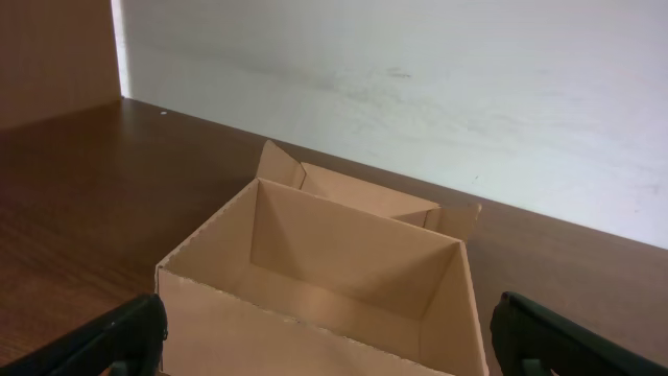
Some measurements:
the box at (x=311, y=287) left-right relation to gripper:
Left
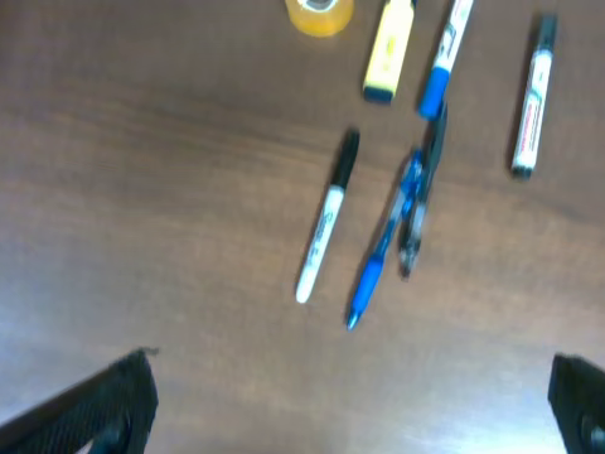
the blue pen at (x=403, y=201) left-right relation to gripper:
Right
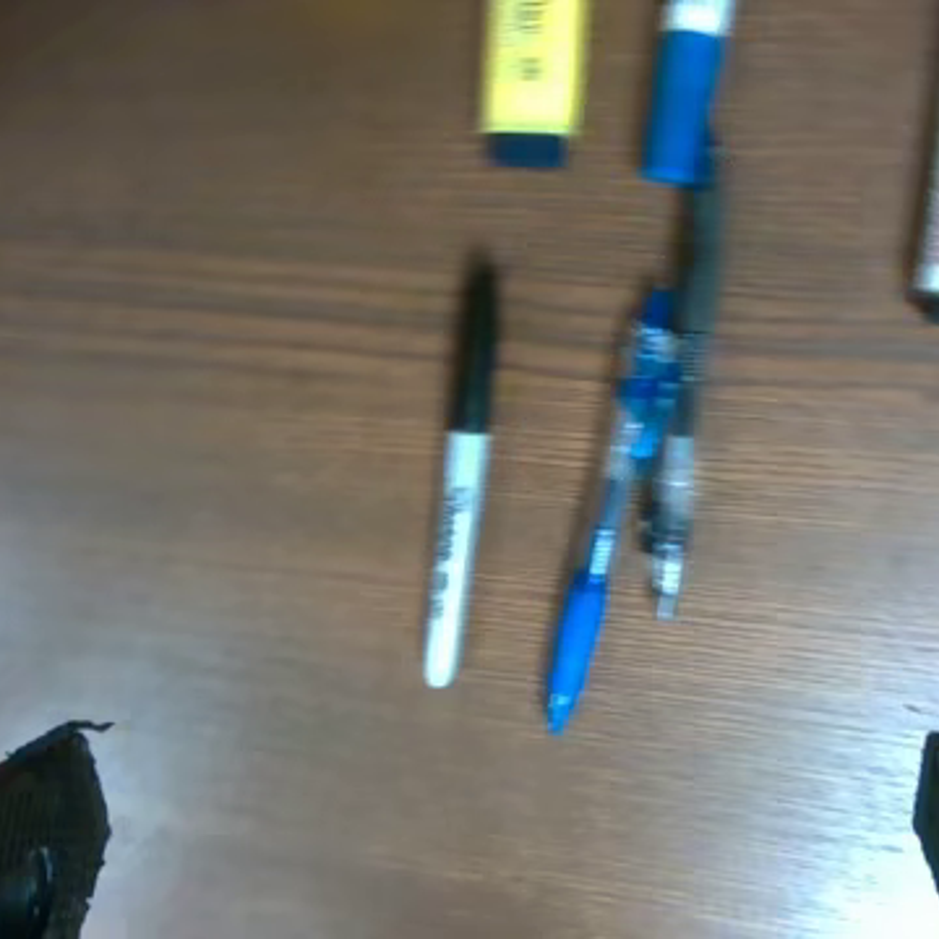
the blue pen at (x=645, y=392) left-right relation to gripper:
Right
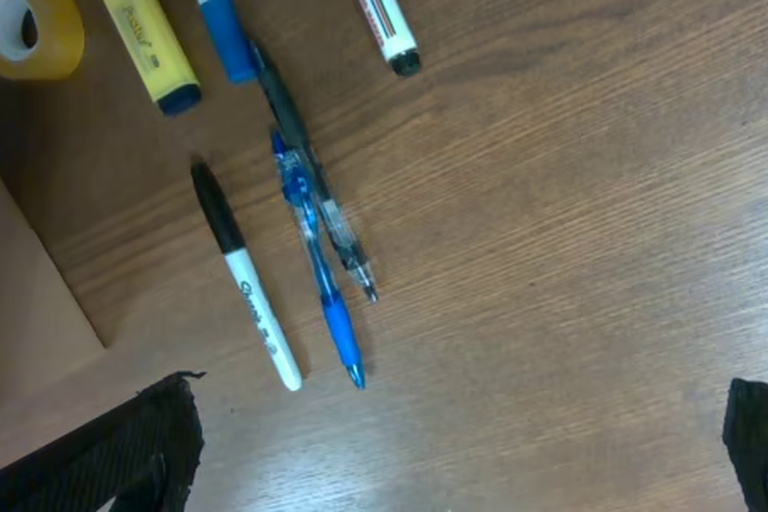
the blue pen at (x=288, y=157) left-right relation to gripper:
Left
